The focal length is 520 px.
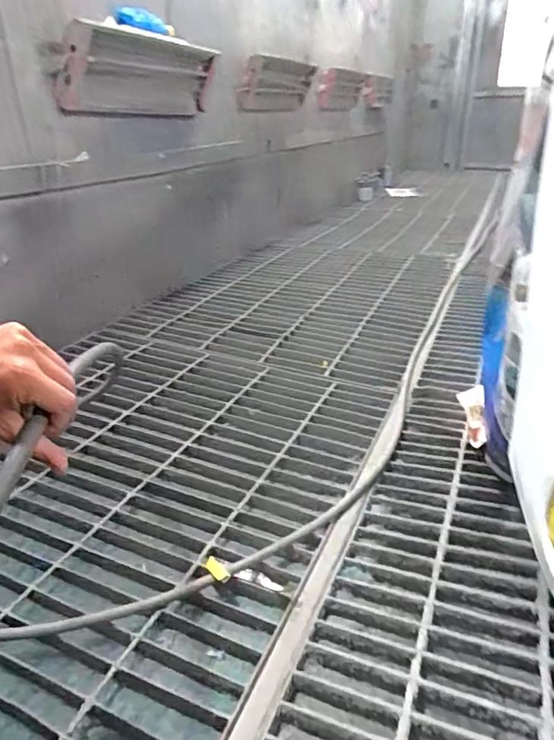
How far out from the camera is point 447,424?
113.0cm

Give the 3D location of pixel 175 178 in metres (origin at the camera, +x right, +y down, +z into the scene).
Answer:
(-0.338, -0.636, 1.721)

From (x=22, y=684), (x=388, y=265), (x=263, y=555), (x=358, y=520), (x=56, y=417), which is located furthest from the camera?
(x=388, y=265)

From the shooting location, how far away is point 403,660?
630 millimetres

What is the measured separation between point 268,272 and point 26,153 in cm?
106.5

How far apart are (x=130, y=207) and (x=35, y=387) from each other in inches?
53.57

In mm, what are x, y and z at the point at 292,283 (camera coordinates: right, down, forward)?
(60, -336, 1993)

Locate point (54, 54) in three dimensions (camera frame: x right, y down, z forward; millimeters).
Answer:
(-486, -688, 1126)

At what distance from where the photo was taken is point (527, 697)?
1.883 ft

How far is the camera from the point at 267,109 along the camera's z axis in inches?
87.39

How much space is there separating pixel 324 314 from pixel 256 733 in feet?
4.22

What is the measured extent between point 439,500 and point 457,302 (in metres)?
1.00

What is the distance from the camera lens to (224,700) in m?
0.60

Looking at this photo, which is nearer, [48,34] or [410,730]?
[410,730]

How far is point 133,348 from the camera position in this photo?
1443 millimetres

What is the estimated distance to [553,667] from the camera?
596mm

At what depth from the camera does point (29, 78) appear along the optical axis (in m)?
1.12

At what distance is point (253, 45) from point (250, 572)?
1.88m

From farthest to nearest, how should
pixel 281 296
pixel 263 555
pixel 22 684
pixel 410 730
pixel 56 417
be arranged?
pixel 281 296
pixel 263 555
pixel 22 684
pixel 410 730
pixel 56 417

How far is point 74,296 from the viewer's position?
1.36 metres

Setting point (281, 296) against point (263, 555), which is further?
point (281, 296)

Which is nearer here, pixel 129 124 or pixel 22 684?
pixel 22 684

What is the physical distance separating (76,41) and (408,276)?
4.357 ft
